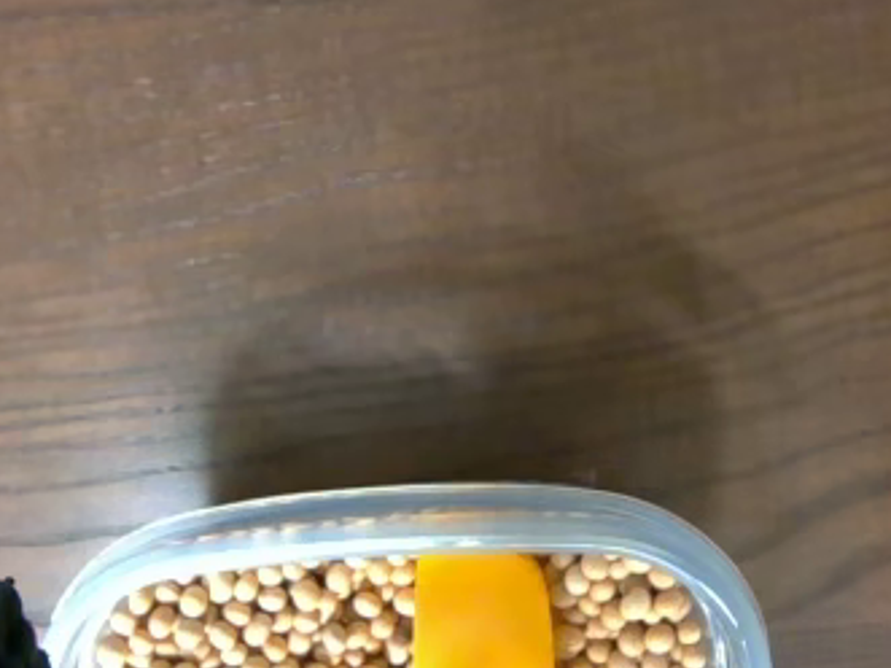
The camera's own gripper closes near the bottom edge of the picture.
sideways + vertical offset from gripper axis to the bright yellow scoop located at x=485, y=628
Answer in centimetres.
right: 0.9, down: 6.6
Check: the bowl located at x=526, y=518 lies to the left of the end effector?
no
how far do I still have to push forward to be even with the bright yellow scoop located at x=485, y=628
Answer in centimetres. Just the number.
7.2
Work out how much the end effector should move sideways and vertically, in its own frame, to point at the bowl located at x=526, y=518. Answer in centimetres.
right: 1.7, down: 4.2
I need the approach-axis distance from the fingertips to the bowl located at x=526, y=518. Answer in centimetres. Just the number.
7.8
